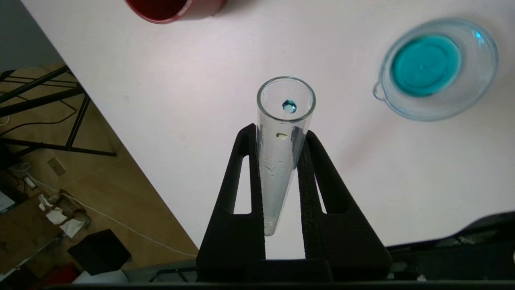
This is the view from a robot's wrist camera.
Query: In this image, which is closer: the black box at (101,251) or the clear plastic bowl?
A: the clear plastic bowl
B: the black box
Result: A
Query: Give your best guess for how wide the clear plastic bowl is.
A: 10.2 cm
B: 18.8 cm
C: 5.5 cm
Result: A
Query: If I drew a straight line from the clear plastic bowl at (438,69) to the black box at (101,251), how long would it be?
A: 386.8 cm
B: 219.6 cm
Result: B
